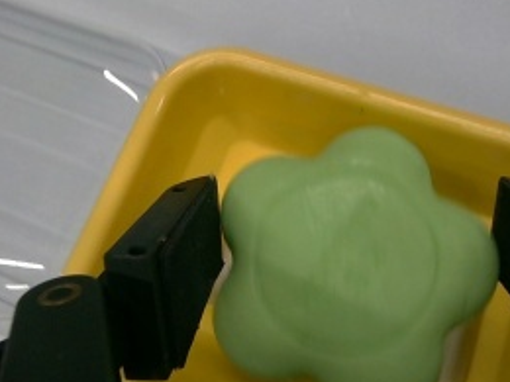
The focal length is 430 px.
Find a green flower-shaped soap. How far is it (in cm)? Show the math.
Location: (356, 279)
Endpoints: (275, 378), (417, 148)
Size in pixels = √((417 − 275)² + (378 − 148)²) = 270 px
True size ≈ 5.9 cm
Distance from the camera = focal length × true size / size in pixels = 430 × 5.9 / 270 = 9.4 cm
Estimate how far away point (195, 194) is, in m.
0.084
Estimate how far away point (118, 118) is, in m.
0.154
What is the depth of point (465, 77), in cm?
15.2
